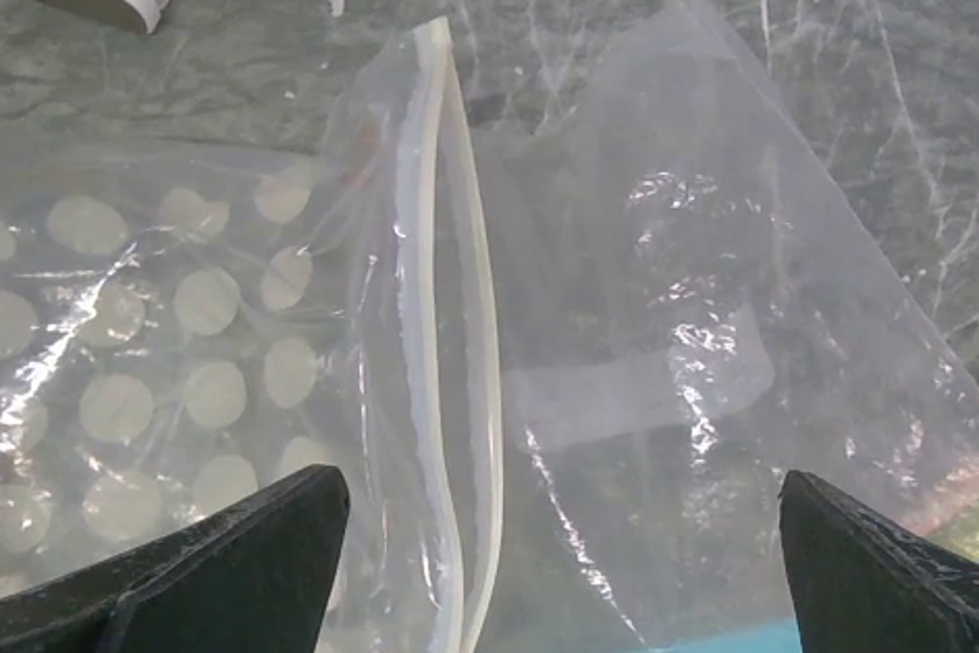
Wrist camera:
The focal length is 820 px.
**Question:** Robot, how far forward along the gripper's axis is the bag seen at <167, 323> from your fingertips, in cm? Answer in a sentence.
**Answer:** Looking down the gripper's axis, the fingertips are behind the bag seen at <167, 323> by 16.7 cm.

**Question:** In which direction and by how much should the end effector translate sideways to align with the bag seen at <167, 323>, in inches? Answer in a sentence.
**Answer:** The left-right offset of the bag seen at <167, 323> with respect to the end effector is 7.5 in to the left.

